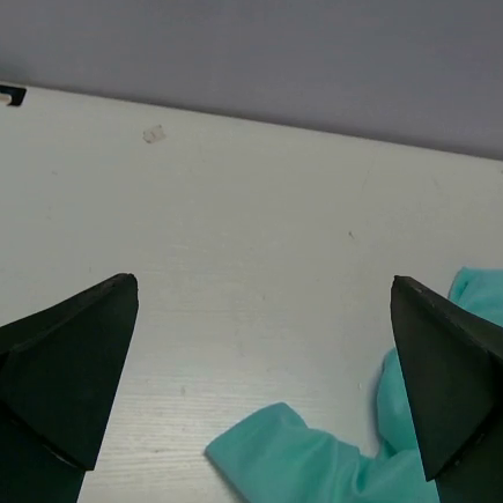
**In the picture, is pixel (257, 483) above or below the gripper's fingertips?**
Below.

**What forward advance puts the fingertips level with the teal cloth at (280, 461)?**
0.3 in.

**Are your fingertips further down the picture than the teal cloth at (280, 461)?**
No.

